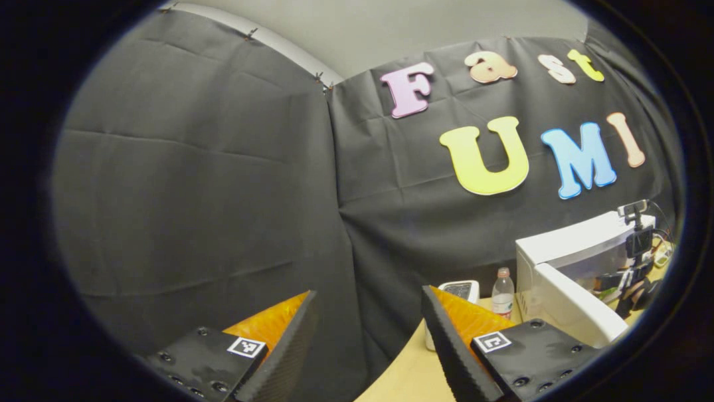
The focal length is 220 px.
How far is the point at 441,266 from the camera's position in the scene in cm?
75.5

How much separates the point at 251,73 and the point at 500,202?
47.27 inches

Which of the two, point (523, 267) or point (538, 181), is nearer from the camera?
point (523, 267)

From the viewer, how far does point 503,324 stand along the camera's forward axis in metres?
0.072

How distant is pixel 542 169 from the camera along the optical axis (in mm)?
590

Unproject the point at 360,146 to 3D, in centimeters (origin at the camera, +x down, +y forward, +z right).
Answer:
(-29.9, 99.5, 1.5)

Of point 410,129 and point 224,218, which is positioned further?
point 410,129

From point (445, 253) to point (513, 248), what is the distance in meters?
0.280

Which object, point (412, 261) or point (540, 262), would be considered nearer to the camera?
point (540, 262)

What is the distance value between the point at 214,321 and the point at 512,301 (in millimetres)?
799

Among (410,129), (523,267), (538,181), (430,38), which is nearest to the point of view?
(523,267)

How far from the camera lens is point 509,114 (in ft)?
2.211

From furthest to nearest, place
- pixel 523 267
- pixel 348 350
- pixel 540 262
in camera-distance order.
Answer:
pixel 348 350 > pixel 523 267 > pixel 540 262

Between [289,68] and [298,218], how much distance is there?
935 mm

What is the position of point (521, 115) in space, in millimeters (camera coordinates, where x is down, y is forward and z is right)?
(-415, 642, 709)

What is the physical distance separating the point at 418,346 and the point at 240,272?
57.3 cm

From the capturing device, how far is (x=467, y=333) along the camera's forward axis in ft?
0.246

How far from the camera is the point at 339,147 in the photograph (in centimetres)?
104.5

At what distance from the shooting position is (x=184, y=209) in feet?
1.360

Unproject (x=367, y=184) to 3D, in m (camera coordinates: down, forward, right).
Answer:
(-0.083, 0.930, 0.047)

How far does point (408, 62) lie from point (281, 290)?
4.655 ft

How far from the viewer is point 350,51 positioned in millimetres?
1985

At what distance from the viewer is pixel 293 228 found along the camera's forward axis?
0.704 meters
